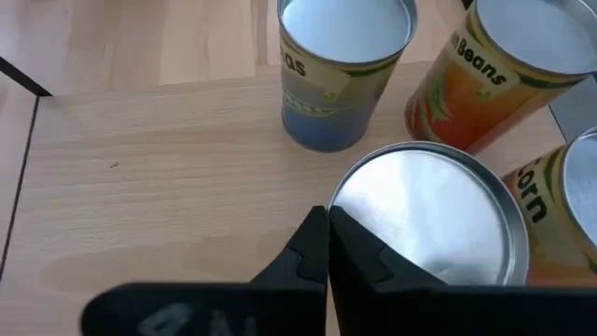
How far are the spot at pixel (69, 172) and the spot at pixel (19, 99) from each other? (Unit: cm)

14.0 cm.

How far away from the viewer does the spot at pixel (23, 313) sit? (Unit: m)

0.182 m.

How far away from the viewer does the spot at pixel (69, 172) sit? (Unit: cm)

21.4 cm.

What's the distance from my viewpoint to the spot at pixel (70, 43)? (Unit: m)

0.308 m.

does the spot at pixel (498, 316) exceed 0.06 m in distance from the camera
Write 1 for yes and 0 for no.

0

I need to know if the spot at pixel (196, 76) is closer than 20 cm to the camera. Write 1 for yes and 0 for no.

0

